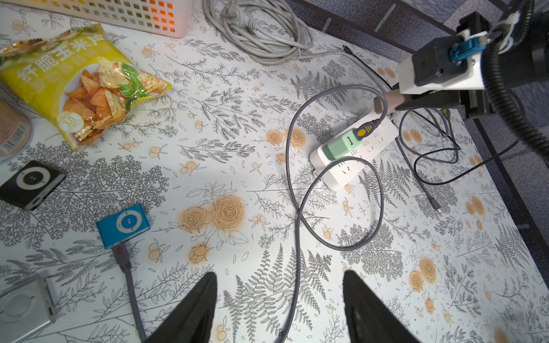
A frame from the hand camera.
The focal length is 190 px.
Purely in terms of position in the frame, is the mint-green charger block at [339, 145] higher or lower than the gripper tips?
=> higher
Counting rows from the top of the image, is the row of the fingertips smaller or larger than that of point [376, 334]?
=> smaller
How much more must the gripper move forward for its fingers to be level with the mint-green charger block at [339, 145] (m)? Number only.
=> 0.209
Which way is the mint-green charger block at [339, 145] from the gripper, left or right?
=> right
